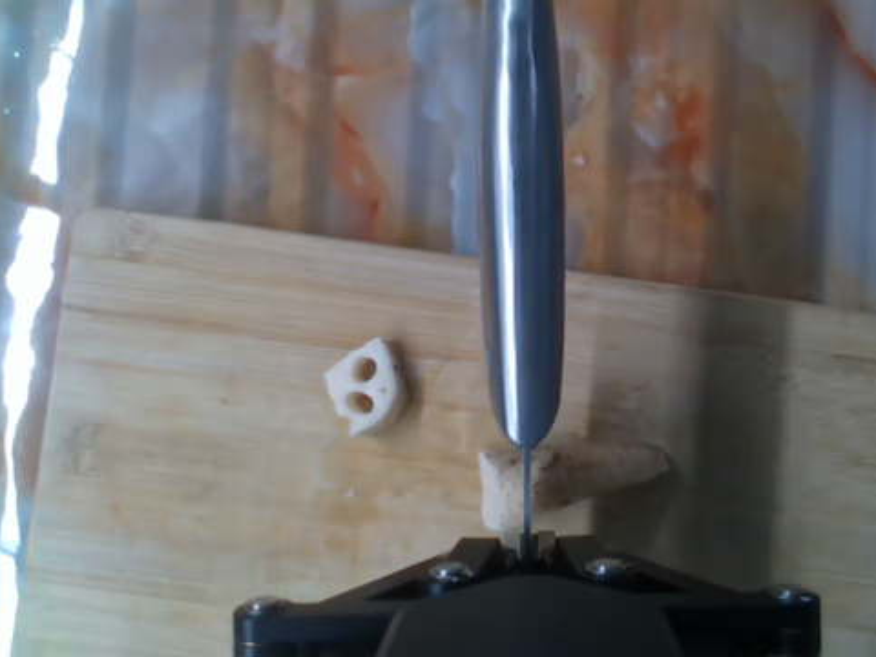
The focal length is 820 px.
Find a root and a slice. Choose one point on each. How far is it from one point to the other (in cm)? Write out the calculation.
Root: pixel (572, 479), depth: about 29.9 cm
Slice: pixel (365, 387), depth: about 29.6 cm
Offset across the image: about 8.1 cm
Depth offset = 29.9 - 29.6 = 0.3 cm
Straight-line distance = sqrt(offset across the image^2 + depth offset^2) = sqrt(8.1^2 + 0.3^2) = 8.1 cm
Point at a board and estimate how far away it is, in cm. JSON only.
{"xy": [210, 477], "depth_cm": 30.5}
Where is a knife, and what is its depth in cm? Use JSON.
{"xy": [522, 238], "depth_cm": 16.0}
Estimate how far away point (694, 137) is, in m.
0.33
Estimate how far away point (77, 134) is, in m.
0.33
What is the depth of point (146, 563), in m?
0.30
